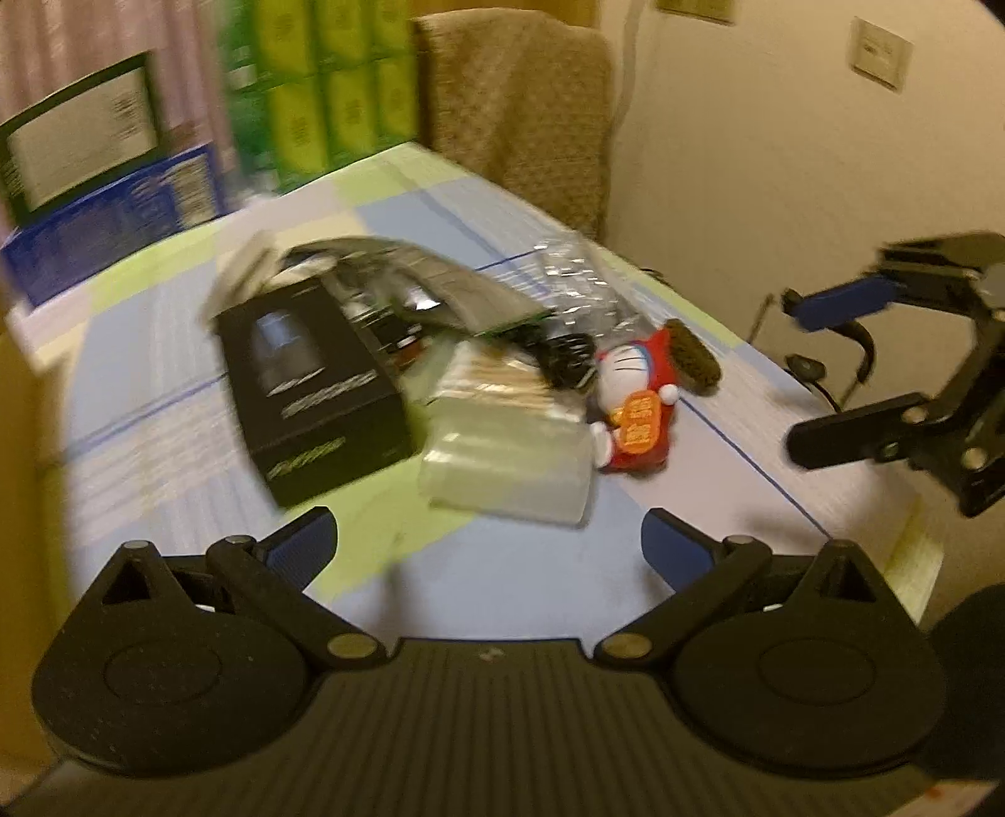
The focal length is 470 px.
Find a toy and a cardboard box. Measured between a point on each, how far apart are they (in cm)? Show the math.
Toy: pixel (636, 381), depth ≈ 22.2 cm
Cardboard box: pixel (176, 194), depth ≈ 38.3 cm
Gap in the image plane ≈ 45.8 cm
Depth gap = 38.3 − 22.2 = 16.1 cm
Straight-line distance = √(gap in the image plane² + depth gap²) = √(45.8² + 16.1²) = 48.5 cm
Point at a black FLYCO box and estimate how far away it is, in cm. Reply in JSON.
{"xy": [319, 404], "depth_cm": 20.5}
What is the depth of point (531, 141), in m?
0.756
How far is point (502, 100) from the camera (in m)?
0.671
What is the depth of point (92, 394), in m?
0.259
